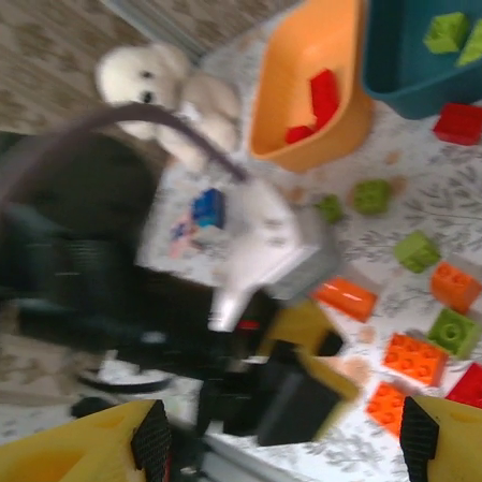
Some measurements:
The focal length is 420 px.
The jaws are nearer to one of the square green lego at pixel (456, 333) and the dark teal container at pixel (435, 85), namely the square green lego.
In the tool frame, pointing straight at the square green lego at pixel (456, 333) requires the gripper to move down.
